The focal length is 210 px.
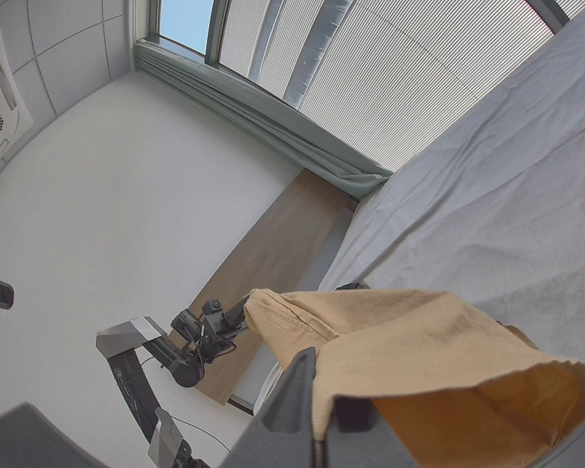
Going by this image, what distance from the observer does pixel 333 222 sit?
4.528 ft

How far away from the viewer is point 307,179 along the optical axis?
1.467 meters

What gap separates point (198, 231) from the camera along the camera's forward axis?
115.0 centimetres

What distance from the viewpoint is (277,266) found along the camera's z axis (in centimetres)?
115.2

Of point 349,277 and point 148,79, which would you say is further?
point 148,79

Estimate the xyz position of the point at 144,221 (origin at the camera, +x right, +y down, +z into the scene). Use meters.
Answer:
(-0.849, -0.074, 1.089)

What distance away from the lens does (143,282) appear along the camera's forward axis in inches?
38.03

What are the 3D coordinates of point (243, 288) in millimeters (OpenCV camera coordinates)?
(-255, 273, 1055)

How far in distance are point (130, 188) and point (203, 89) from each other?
88.3 centimetres

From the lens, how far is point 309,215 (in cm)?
135.1

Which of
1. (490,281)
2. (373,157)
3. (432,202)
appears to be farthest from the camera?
(373,157)

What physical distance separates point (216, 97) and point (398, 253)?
157.8 cm

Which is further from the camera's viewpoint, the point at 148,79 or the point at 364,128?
the point at 148,79

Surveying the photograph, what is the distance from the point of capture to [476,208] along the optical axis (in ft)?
1.235

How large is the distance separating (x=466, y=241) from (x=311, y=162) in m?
1.150

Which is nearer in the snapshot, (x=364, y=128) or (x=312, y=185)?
(x=364, y=128)

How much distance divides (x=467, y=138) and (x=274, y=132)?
112.6cm

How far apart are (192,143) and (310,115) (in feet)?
2.746

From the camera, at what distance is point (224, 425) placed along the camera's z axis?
777 millimetres

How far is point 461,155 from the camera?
56.2cm

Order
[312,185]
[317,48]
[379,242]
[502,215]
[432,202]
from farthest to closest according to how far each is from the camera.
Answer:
1. [312,185]
2. [317,48]
3. [379,242]
4. [432,202]
5. [502,215]

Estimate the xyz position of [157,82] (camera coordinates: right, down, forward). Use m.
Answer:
(-1.277, -1.379, 1.531)

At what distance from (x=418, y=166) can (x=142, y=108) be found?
2.022 meters
